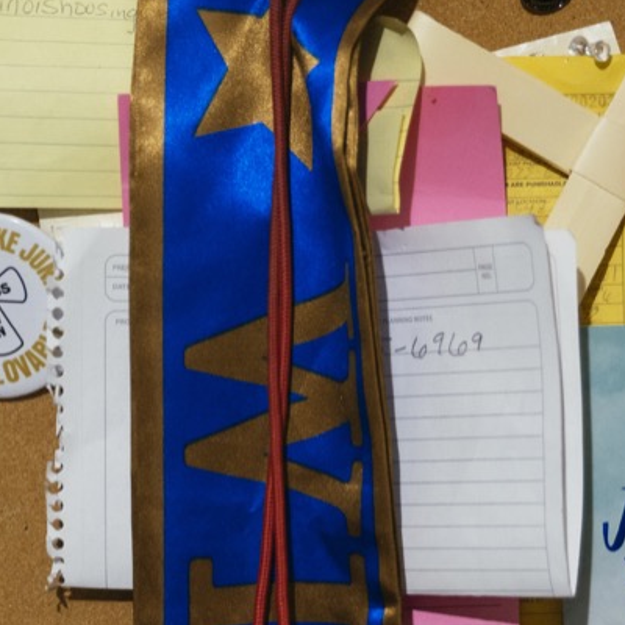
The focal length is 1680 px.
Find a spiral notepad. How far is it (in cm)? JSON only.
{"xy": [89, 413], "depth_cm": 56.5}
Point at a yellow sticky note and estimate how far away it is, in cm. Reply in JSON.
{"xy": [38, 57], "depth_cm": 56.2}
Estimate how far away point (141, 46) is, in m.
0.551
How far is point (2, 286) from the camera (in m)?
0.568
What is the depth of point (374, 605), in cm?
55.4
